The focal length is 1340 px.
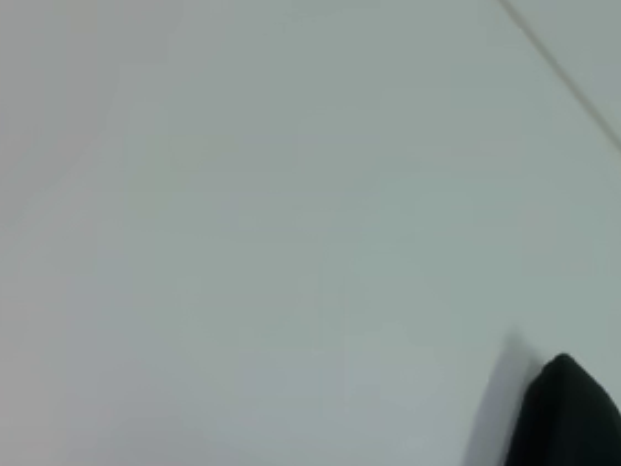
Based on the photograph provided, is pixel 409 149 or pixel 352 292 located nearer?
pixel 352 292

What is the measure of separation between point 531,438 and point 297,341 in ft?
0.21

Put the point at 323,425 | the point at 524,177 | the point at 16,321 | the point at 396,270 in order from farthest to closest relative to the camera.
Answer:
the point at 524,177 → the point at 396,270 → the point at 323,425 → the point at 16,321

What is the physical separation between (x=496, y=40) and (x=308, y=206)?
0.11 meters

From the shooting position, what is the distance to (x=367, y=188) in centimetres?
25.7

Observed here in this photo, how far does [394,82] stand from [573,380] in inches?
2.84

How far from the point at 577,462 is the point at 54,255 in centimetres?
12.0

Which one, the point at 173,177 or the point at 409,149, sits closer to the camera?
the point at 173,177

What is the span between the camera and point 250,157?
0.23 m

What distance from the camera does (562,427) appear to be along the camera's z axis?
0.26m

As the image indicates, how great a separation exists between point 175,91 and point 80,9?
0.80 inches

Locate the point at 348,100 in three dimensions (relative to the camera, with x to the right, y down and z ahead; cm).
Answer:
(0.7, -2.6, 26.6)

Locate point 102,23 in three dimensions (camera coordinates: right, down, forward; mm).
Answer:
(-34, -34, 220)

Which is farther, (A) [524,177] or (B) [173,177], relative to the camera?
(A) [524,177]

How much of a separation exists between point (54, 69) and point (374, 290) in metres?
0.07

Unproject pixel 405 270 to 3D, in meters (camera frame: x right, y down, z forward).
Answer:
(0.018, 0.007, 0.253)

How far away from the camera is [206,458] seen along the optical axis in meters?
0.19

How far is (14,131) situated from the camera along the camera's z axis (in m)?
0.19

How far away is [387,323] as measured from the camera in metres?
0.24

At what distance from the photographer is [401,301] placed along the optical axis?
0.25m

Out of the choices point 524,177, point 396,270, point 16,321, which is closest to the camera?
point 16,321

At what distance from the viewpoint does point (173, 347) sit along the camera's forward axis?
19.8cm

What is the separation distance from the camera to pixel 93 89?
0.692ft
